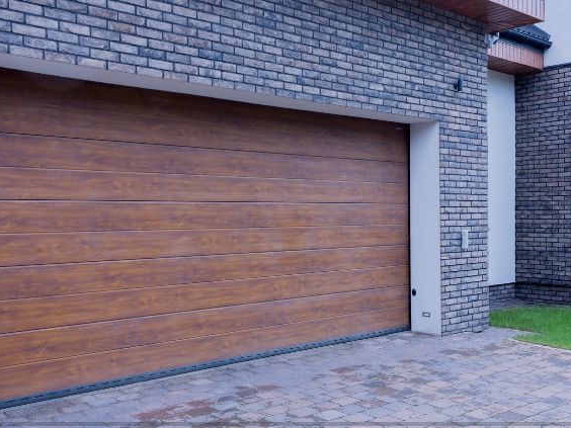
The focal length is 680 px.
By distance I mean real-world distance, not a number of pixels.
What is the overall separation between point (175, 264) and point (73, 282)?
3.11 feet

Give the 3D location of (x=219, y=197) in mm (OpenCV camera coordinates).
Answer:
(-630, -155, 6569)

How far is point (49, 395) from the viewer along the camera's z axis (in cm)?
552

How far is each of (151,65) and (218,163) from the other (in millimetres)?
1317

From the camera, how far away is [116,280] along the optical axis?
232 inches

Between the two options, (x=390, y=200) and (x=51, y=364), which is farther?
(x=390, y=200)

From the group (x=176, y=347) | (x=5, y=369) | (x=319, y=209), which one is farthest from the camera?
(x=319, y=209)

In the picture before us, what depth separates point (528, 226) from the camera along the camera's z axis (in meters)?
11.0

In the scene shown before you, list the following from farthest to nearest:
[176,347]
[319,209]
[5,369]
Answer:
[319,209], [176,347], [5,369]

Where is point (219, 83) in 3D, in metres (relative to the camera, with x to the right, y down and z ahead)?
(-0.57, -1.13, 5.94)

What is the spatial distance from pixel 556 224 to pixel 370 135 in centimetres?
443

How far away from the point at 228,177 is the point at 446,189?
2790mm

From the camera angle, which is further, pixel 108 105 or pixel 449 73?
pixel 449 73

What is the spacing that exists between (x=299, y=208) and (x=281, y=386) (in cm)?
205

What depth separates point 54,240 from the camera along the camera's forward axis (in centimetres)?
553

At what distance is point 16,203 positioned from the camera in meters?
5.34

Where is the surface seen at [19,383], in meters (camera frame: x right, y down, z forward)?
(-2.03, 1.30, 5.39)

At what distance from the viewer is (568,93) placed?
10.4 metres

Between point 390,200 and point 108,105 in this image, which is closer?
point 108,105

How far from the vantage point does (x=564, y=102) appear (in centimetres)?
1046

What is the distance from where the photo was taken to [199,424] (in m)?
4.89

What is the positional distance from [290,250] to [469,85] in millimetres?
3228

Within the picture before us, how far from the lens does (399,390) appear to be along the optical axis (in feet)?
18.6
